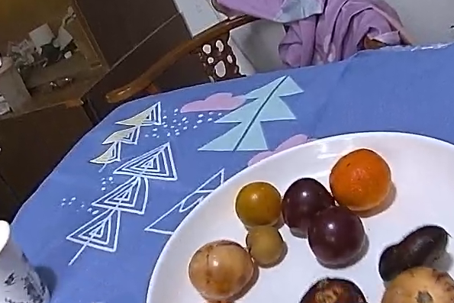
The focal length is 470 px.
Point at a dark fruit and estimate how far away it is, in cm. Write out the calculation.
Position in the image: (307, 195)
Endpoints: (284, 221), (322, 185)
Apparent span = sqrt((322 - 284)**2 + (221 - 185)**2) = 52 px
Real span ~ 3.9 cm
Distance from the camera = focal length * real span / apparent span = 470 * 3.9 / 52 = 35.2 cm
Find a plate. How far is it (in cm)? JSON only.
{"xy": [443, 185], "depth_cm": 32.5}
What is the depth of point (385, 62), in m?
0.520
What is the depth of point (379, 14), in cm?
88.6
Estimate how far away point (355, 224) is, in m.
0.309
